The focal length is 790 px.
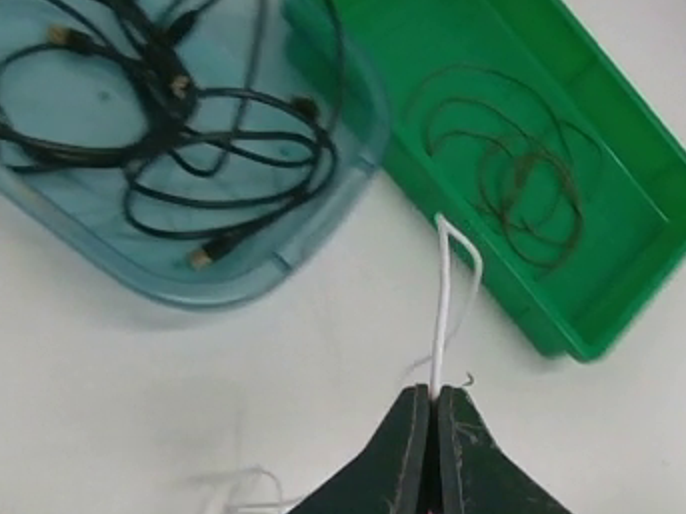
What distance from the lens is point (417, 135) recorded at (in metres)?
0.687

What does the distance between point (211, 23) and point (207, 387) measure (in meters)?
0.283

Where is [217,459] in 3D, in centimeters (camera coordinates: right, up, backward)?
(-8.4, -13.6, -53.3)

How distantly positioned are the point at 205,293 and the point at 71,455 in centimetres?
13.7

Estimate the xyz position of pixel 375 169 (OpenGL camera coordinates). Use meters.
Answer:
(0.024, 0.062, -0.563)

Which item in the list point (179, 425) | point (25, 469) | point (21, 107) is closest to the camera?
point (25, 469)

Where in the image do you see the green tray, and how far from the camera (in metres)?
(639, 159), 0.738 metres

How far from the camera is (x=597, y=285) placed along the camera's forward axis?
693 millimetres

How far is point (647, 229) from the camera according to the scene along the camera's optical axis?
0.735 m

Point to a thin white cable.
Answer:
[445, 301]

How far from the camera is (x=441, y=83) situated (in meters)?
0.717

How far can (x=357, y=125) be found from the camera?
58.3cm

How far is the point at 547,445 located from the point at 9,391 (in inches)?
15.51

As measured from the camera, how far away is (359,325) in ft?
1.981

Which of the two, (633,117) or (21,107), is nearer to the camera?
(21,107)

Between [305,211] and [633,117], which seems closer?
[305,211]

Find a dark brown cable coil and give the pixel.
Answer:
(509, 171)

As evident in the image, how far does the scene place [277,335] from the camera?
1.901 feet

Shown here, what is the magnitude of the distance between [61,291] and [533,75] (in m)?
0.470

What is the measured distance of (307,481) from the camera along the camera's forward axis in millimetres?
547
